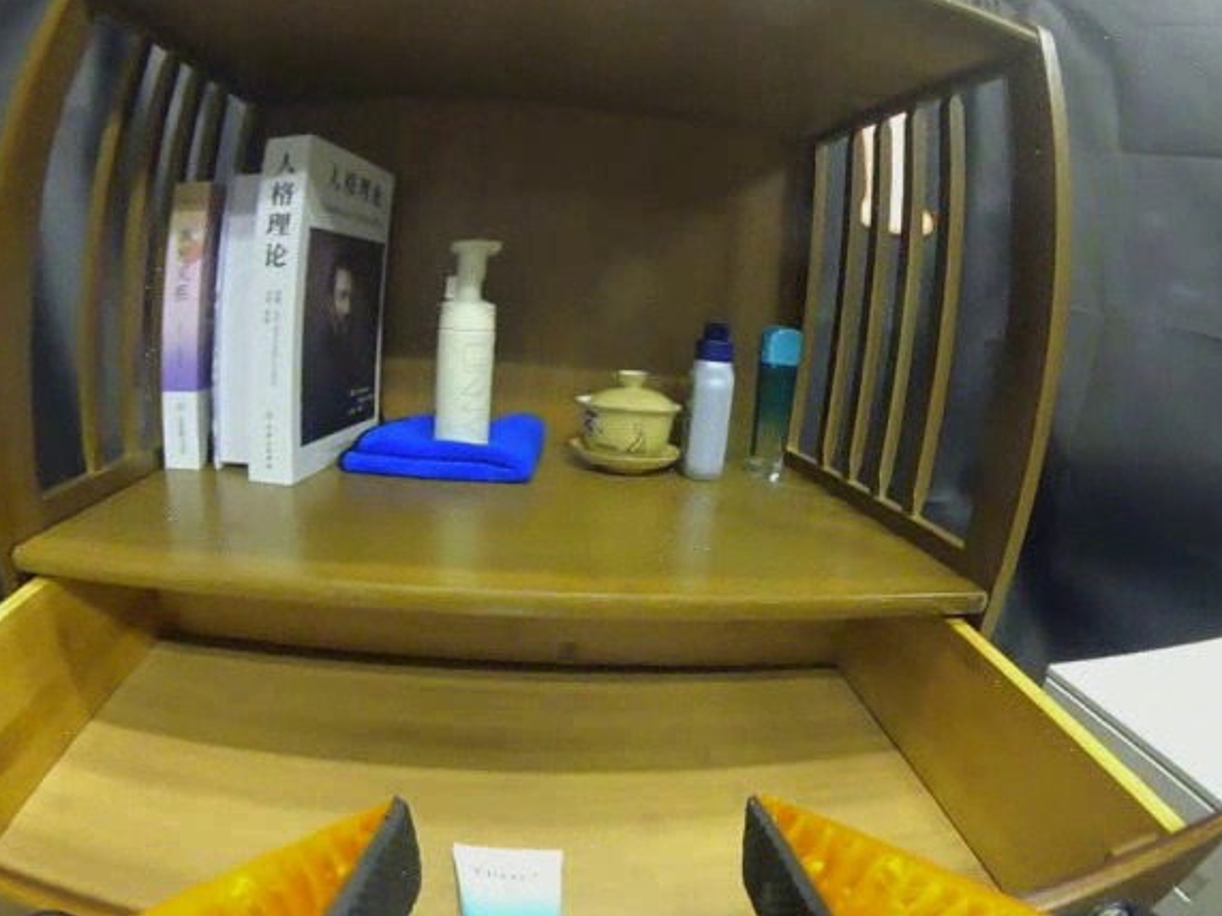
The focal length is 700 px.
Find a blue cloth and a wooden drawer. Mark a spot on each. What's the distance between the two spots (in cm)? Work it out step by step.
Blue cloth: pixel (399, 452), depth ≈ 49.0 cm
Wooden drawer: pixel (103, 752), depth ≈ 30.0 cm
Gap across the image ≈ 24.0 cm
Depth gap = 49.0 - 30.0 = 19.0 cm
Total distance = sqrt(gap across the image^2 + depth gap^2) = sqrt(24.0^2 + 19.0^2) = 30.6 cm
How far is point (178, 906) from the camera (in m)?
0.087
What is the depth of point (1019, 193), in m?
0.289
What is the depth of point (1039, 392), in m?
0.296
